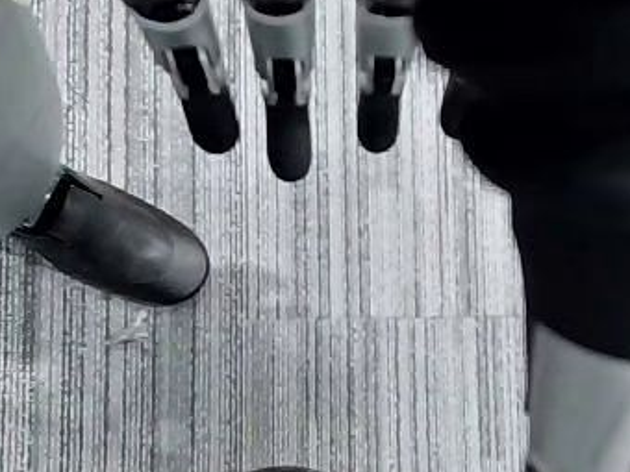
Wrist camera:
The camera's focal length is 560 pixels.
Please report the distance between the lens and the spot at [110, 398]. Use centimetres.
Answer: 38.9cm
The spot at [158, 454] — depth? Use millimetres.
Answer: 391mm
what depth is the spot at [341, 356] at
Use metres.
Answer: 0.431m
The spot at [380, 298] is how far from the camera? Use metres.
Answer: 0.446m
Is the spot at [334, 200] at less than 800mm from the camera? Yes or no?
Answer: yes
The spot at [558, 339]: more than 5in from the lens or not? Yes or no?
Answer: no
